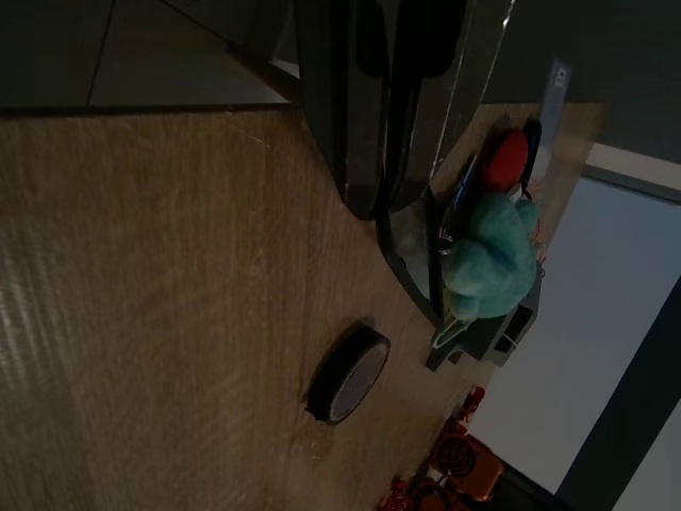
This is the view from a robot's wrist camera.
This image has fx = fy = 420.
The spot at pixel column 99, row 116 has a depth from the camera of 3.1 in.
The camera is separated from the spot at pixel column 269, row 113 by 4.0 in.
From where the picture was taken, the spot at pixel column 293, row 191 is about 4.9 in away.
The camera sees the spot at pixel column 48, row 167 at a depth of 3.0 in.
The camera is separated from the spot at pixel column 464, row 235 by 10.0 in.
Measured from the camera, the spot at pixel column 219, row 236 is 4.6 in away.
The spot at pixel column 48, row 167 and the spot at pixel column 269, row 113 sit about 1.9 in from each other.
